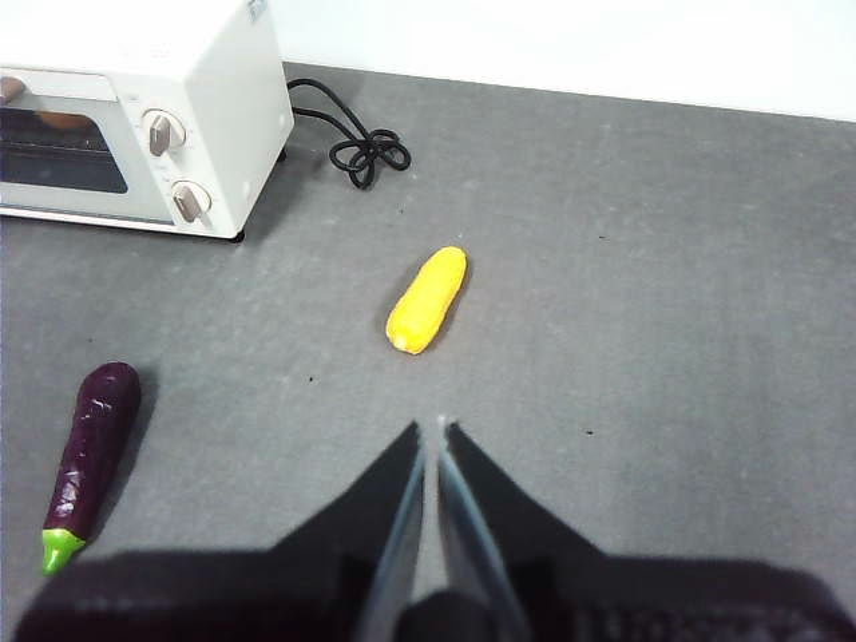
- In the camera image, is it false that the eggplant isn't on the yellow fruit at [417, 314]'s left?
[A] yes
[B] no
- A
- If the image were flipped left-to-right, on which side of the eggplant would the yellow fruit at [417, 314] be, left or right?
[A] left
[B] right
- A
